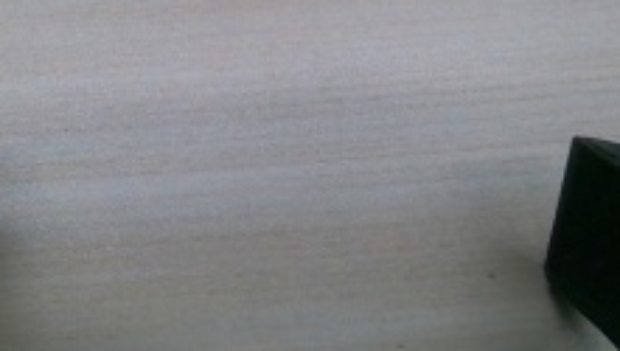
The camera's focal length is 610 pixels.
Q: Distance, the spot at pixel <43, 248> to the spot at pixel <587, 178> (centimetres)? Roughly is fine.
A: approximately 8 centimetres
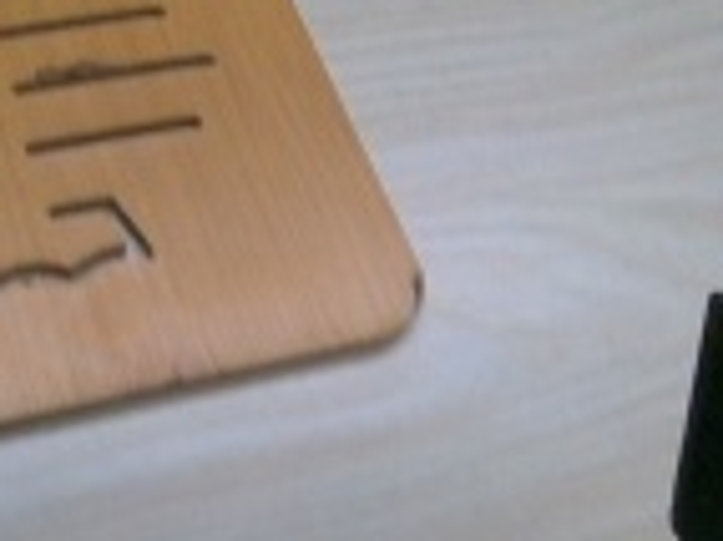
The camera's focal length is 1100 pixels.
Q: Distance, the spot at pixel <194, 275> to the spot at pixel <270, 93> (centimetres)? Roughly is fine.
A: approximately 5 centimetres
